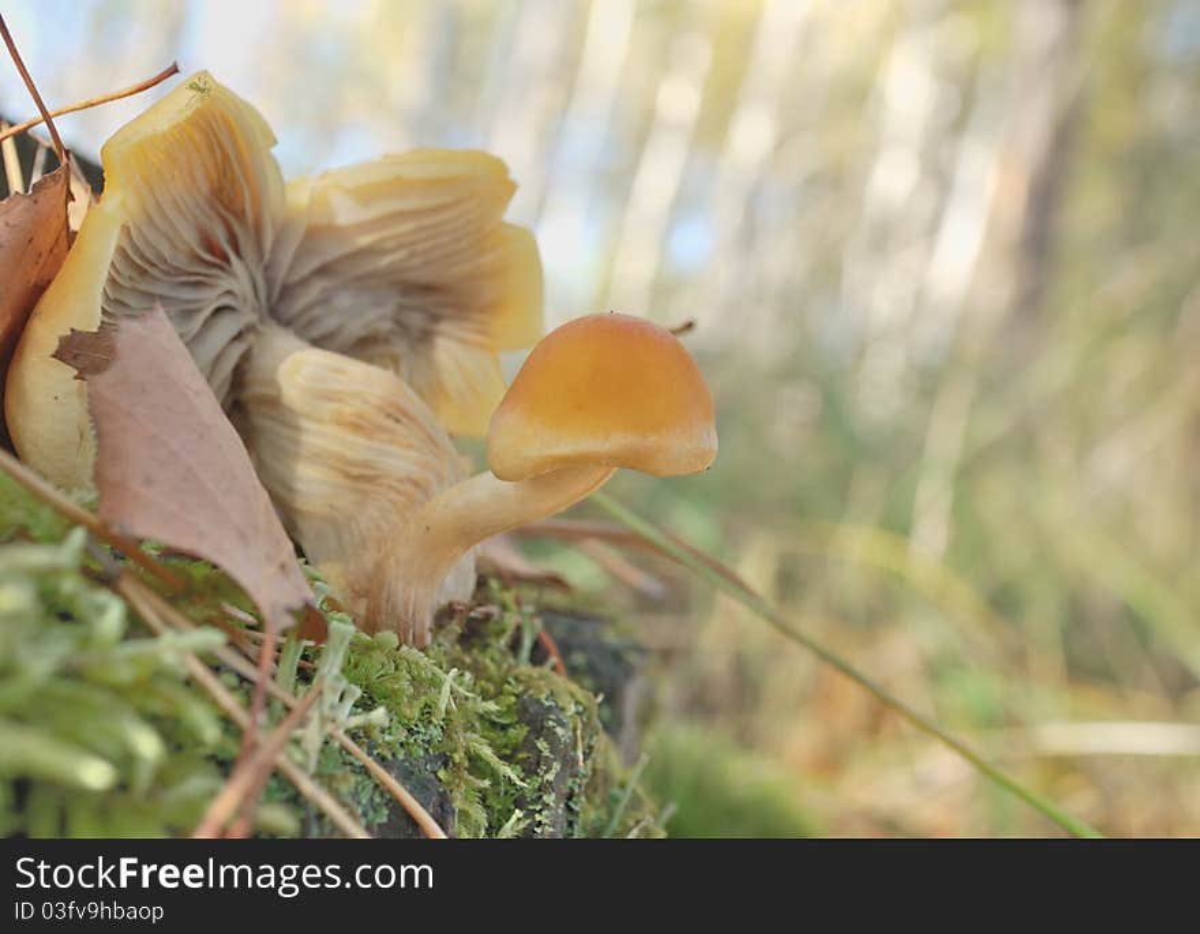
Input: Give me a length estimate for the small mushroom @ (552, 453). (in centimetres)
Output: 4.0
Input: How far into the scene is the small mushroom @ (552, 453), counting from the camera, in centimetres?
Output: 13.4
